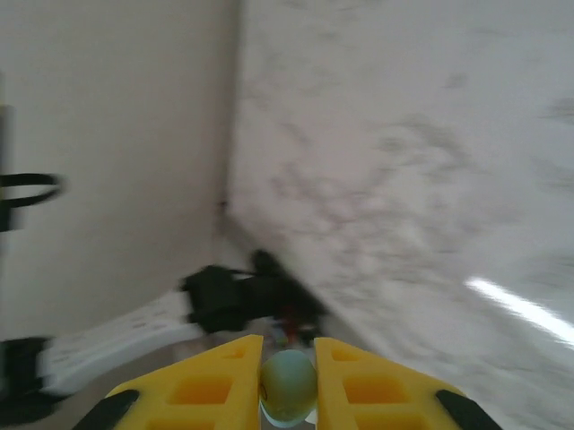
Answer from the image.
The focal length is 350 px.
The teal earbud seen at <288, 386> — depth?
3 inches

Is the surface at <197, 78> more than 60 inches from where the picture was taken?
No

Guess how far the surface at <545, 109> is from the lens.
9 inches

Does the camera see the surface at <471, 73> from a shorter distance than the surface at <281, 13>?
Yes

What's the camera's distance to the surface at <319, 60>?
17 inches

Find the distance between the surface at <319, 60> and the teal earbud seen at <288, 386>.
17 inches

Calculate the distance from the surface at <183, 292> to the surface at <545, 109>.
18 inches

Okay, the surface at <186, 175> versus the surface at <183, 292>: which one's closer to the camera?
The surface at <183, 292>

